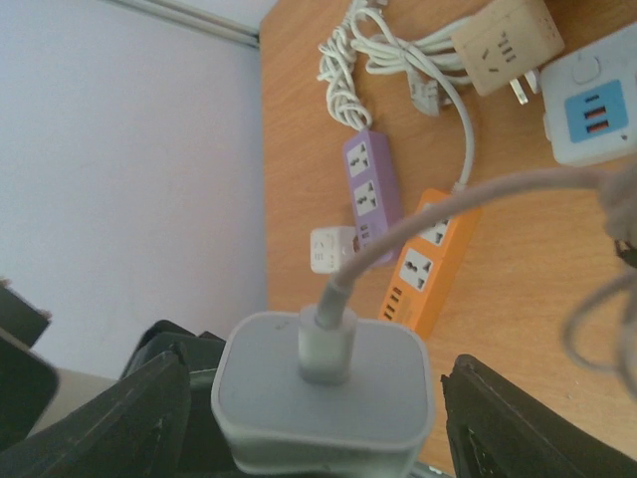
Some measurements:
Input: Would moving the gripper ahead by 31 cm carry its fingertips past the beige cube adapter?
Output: yes
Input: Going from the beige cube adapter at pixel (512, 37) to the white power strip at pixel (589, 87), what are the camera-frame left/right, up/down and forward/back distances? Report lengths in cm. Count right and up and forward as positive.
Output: [4.7, -4.2, -1.4]
